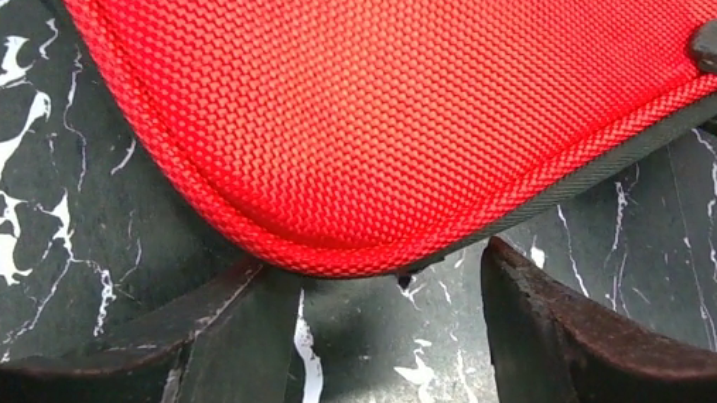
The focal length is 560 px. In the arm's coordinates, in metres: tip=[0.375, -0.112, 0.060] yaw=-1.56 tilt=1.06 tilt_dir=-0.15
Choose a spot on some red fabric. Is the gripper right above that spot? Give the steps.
Red fabric: pixel (364, 41)
Going straight down, the gripper lands at: (389, 251)
Error right in the picture ~ -0.020 m
Error up in the picture ~ 0.034 m
Picture right, in the arm's axes = (cos(yaw), sin(yaw)) = (cos(-1.56), sin(-1.56)) = (0.011, -1.000)
Picture up, in the arm's axes = (-sin(yaw), cos(yaw)) = (1.000, 0.011)
Move = error right * picture right + error up * picture up = -0.020 * (0.011, -1.000) + 0.034 * (1.000, 0.011) = (0.034, 0.020) m
Target = tip + move = (0.375, -0.112) + (0.034, 0.020) = (0.409, -0.092) m
Distance to move = sqrt(0.034**2 + 0.020**2) = 0.039 m
Lined up (within 0.02 m)? 0.039 >= 0.02, so no
